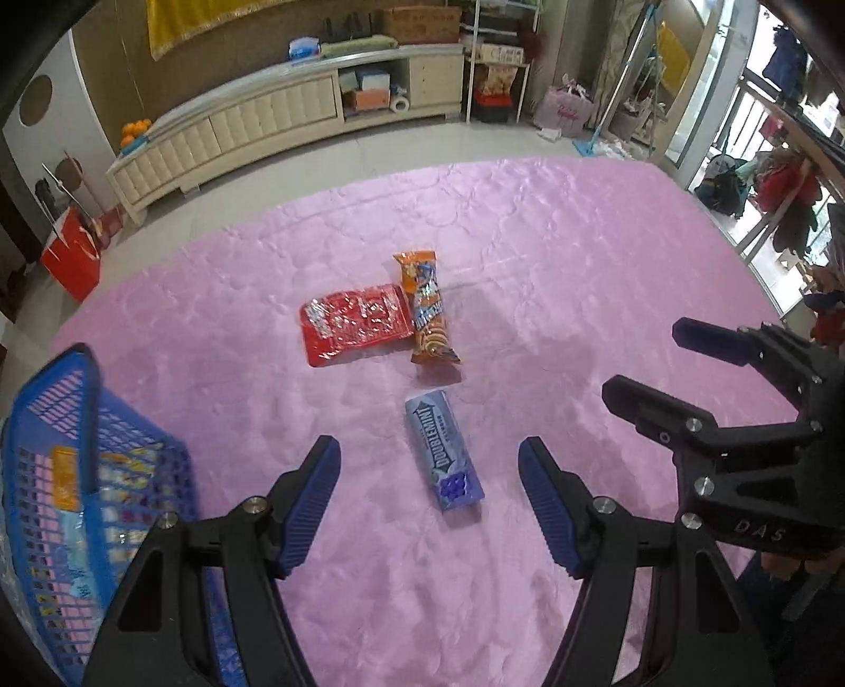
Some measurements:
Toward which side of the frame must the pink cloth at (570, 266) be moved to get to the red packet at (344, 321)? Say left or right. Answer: left
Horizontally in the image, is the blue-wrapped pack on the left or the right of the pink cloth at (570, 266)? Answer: left
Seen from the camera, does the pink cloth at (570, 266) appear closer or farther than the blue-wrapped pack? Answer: farther
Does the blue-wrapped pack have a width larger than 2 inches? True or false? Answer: false
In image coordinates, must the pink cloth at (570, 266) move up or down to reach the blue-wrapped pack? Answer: down
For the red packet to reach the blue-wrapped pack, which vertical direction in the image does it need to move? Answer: down
